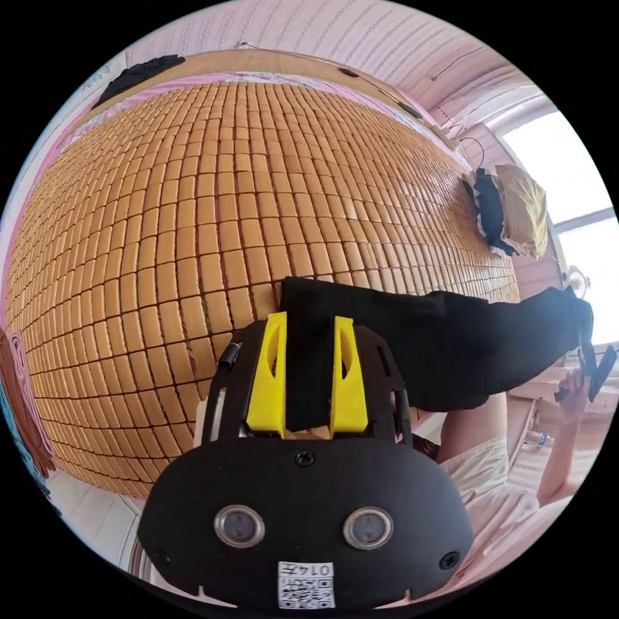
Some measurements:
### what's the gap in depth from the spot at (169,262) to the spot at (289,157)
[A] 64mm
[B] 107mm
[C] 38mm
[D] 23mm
A

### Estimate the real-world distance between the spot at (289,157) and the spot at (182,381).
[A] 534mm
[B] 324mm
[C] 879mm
B

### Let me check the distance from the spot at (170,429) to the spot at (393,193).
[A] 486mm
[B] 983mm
A

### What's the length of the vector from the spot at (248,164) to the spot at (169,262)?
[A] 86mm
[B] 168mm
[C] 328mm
B

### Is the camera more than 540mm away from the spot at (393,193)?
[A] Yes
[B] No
B

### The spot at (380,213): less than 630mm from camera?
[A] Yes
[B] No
A

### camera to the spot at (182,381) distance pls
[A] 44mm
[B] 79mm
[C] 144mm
C

